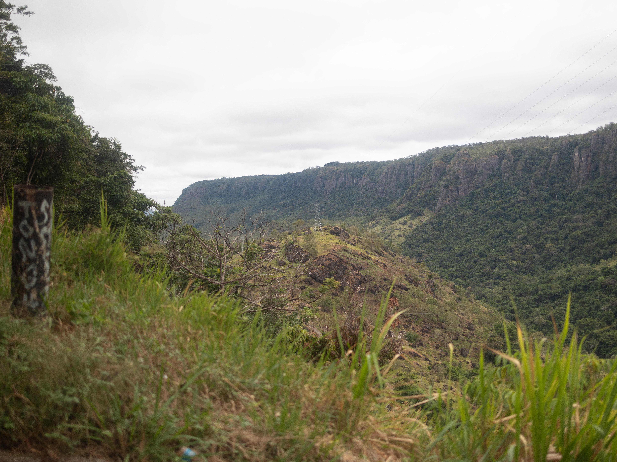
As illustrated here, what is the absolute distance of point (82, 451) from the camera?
1.49 meters

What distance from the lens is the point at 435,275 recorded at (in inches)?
2493

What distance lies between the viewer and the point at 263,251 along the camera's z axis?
9.58 m

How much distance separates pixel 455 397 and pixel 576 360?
77 centimetres

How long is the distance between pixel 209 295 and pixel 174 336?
286 centimetres

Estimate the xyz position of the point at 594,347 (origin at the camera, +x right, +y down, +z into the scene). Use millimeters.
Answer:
(28648, 11736, 34286)

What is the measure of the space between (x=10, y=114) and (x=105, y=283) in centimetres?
1534

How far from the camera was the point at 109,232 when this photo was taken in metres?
3.26

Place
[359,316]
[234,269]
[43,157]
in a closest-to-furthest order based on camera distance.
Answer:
[359,316] < [234,269] < [43,157]

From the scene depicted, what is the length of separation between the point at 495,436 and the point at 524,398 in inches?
11.1

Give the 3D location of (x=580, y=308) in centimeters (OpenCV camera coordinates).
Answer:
(3787, 1076, 4755)

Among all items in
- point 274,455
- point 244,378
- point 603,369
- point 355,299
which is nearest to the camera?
point 274,455

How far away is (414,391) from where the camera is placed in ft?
9.35

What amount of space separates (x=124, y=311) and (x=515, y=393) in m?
2.33

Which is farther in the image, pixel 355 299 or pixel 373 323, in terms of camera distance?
pixel 373 323

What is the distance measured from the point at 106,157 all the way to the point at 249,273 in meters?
20.8

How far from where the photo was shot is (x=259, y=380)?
6.26 feet

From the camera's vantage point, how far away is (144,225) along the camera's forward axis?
15895 mm

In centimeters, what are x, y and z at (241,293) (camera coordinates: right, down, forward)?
(-153, 144, 791)

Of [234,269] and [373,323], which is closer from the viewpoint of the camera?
[234,269]

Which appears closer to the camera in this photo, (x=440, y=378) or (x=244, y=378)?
(x=244, y=378)

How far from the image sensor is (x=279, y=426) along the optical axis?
5.28ft

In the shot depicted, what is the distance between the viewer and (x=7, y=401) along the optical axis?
4.94ft
